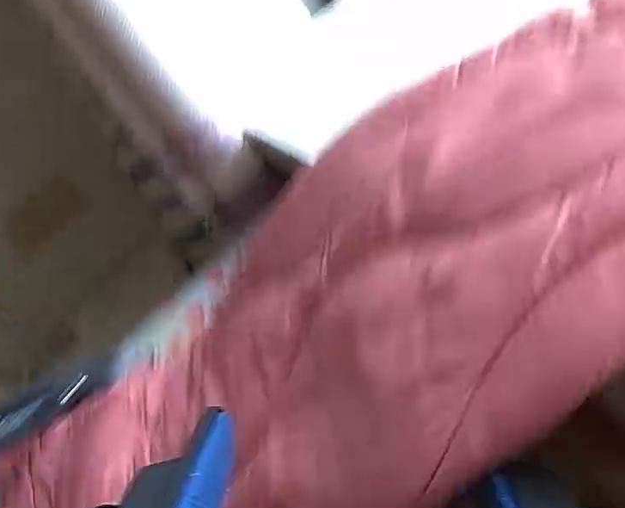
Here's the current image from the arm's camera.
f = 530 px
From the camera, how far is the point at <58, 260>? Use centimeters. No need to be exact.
104
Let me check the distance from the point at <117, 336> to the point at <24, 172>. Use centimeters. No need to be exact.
42
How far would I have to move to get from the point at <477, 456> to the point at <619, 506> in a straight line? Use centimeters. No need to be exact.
7
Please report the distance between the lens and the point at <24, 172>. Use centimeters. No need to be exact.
96
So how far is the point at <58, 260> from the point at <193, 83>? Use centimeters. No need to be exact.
82
